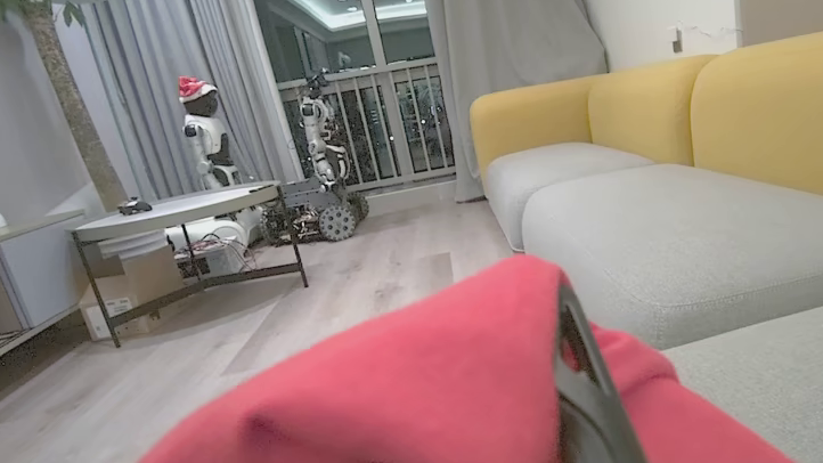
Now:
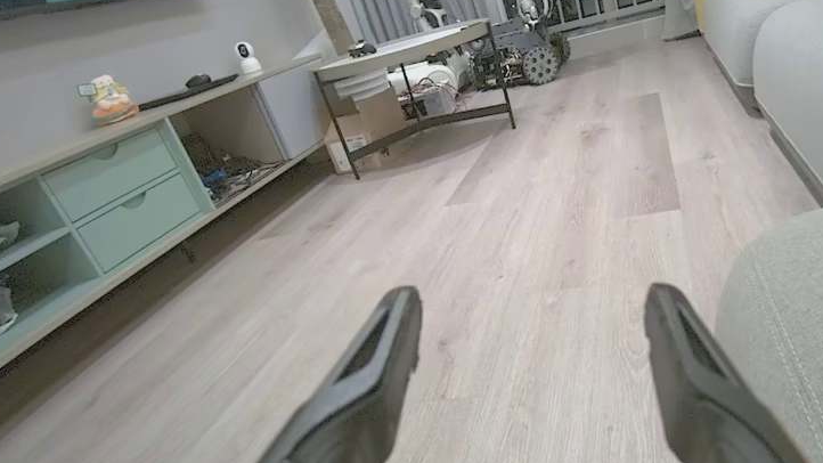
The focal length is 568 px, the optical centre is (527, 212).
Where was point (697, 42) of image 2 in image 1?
[483, 206]
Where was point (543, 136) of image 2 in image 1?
[336, 295]
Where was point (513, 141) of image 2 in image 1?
[304, 301]
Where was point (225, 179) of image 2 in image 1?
out of view
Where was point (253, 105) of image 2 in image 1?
out of view
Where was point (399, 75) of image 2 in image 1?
[178, 231]
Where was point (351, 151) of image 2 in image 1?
[112, 315]
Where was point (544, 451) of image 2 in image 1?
out of view
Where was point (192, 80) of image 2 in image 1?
out of view
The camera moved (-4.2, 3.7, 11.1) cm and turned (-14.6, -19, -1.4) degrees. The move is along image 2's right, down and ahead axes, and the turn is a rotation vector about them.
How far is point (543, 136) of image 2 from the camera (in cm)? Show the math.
Match in image 1: (336, 295)
Lens distortion: small
With the camera's turn undone = (336, 295) rotated by (14.6, 19, 1.4) degrees = (532, 145)
Parallax in x = 532 - 543 = -11 px
Pixels from centre = 532 - 527 = 5 px
Depth = (focal length × move right - pixels from centre × move ahead) / parallax = (568 × (-4.2) - 5 × 11.1) / (-11) = (-2385.6 - 55.5) / (-11) = -2441.1 / (-11) = 221.9 cm
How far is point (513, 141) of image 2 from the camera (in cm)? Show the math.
Match in image 1: (304, 301)
Lens distortion: small
With the camera's turn undone = (304, 301) rotated by (14.6, 19, 1.4) degrees = (504, 150)
Parallax in x = 504 - 513 = -9 px, too small to triangulate
Estimated depth ≈ 228.5 cm
